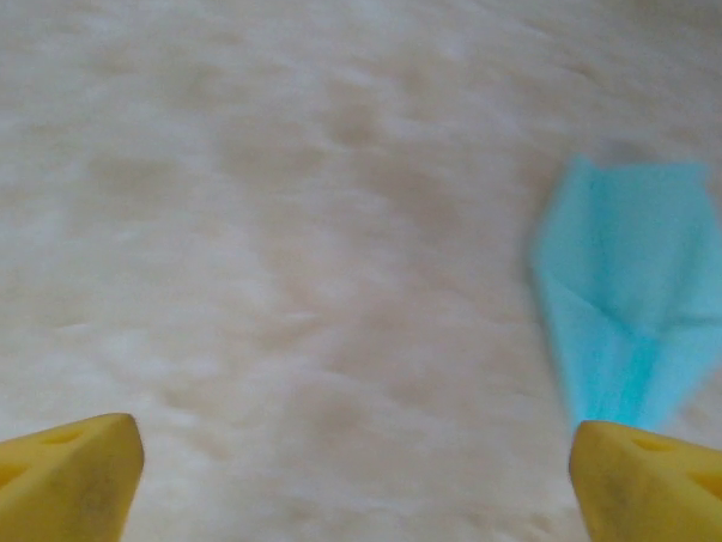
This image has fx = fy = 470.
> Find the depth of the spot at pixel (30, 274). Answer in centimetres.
27.3 centimetres.
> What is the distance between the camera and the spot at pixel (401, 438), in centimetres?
26.5 centimetres.
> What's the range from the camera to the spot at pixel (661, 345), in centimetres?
28.7 centimetres.
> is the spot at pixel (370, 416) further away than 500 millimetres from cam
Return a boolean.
False
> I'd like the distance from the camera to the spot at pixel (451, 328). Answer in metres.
0.286 metres.
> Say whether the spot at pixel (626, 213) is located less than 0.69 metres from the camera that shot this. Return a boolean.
True
